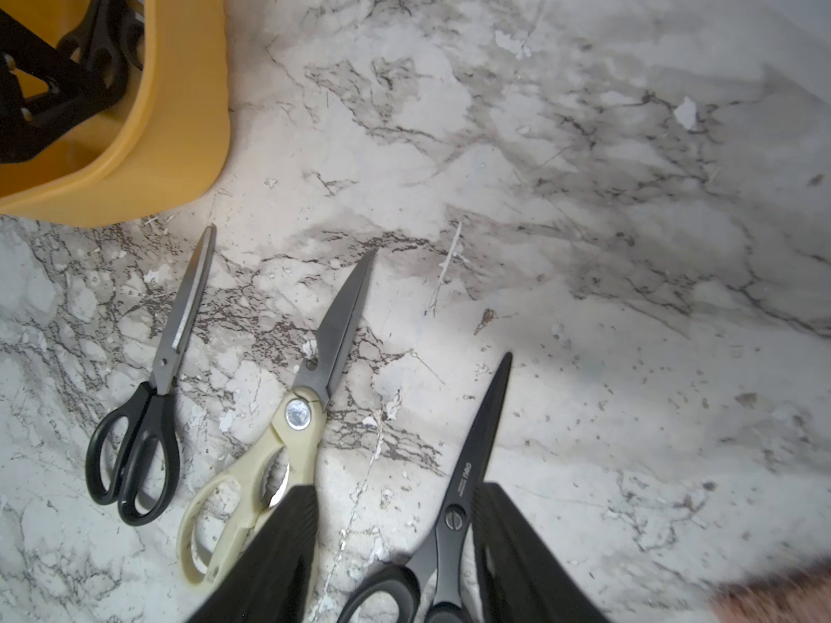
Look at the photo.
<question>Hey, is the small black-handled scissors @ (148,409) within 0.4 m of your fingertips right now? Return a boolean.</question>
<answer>True</answer>
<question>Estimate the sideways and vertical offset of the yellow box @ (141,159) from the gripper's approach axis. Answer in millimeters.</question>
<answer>It's 108 mm left and 74 mm up in the gripper's frame.</answer>
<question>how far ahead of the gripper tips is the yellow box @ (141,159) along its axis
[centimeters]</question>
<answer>Close to 10.3 cm.</answer>
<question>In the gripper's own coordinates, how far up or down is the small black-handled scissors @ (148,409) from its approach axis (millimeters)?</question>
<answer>Move 50 mm down.</answer>
